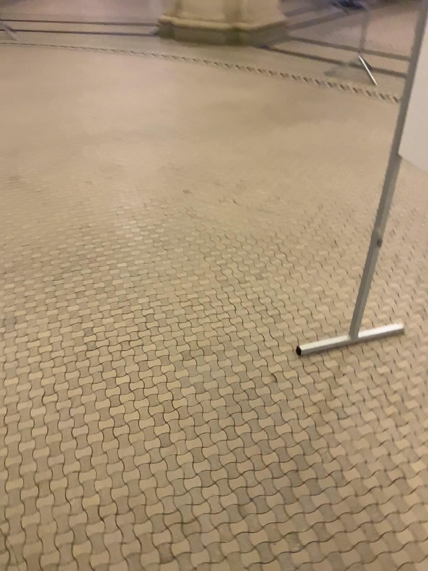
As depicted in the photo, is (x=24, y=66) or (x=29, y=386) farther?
(x=24, y=66)

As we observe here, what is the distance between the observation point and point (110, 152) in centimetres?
319

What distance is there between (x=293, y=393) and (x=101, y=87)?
363cm

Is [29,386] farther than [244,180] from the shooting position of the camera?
No

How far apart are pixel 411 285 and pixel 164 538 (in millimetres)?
1413

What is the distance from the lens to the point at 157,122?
3631 mm

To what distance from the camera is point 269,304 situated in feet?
6.54

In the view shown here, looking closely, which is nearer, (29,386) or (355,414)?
(355,414)

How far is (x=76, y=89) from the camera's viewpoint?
4283mm

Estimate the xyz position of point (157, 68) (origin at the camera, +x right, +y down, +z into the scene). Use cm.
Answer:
(-55, -211, 479)

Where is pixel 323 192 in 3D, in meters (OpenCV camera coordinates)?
(0.61, -0.52, 2.75)

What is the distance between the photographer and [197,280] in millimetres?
2123

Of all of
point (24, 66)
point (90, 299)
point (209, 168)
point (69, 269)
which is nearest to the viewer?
point (90, 299)

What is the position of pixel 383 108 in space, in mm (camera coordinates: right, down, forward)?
(1356, -1412, 3923)

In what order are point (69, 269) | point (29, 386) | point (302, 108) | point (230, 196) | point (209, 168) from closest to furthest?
point (29, 386) < point (69, 269) < point (230, 196) < point (209, 168) < point (302, 108)

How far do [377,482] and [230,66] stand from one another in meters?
4.40

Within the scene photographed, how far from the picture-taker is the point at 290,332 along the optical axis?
186cm

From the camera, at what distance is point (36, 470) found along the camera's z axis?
143 centimetres

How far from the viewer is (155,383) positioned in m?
1.68

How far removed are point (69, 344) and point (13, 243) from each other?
0.81 metres

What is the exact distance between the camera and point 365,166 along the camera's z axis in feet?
9.89

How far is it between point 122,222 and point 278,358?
117 cm

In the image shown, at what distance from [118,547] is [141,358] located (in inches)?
25.6
